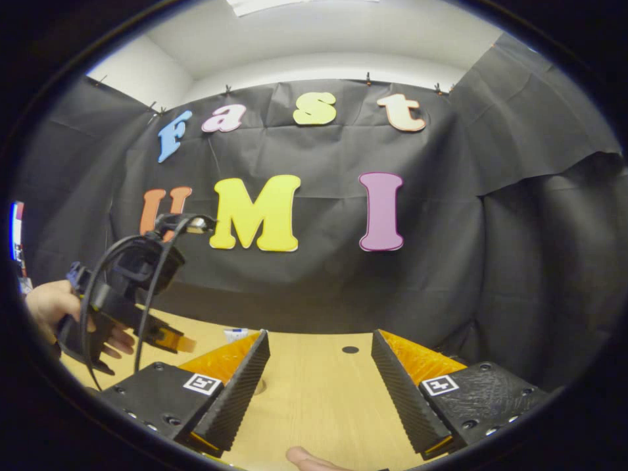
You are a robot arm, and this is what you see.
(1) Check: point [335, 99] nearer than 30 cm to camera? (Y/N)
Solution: N
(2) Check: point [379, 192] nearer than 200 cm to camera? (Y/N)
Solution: Y
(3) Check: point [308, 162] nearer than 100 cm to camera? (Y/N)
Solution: Y
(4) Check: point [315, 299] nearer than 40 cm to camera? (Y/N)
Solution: N
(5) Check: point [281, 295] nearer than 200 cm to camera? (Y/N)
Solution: Y
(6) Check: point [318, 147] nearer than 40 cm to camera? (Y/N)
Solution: N
